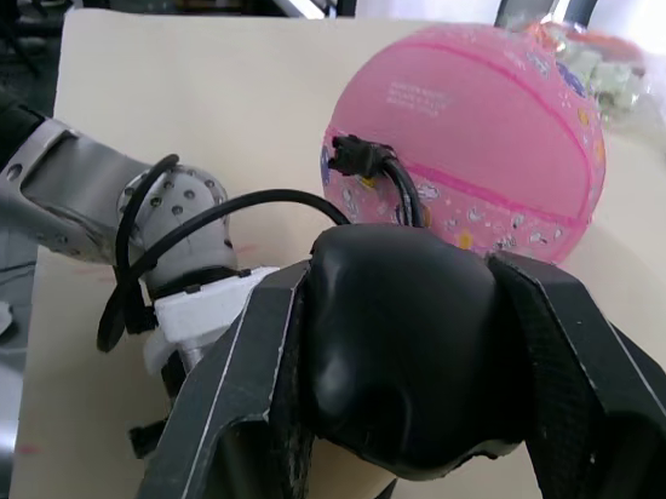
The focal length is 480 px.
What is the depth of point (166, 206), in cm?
25.2
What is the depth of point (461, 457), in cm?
6.8
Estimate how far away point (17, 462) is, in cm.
22.8
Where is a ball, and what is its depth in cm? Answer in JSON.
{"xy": [493, 127], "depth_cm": 23.8}
